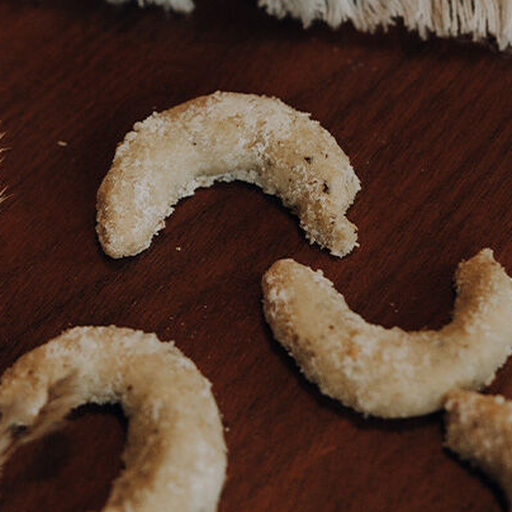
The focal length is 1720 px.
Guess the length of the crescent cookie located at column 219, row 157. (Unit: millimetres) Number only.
56
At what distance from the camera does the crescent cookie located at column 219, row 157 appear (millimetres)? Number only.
397
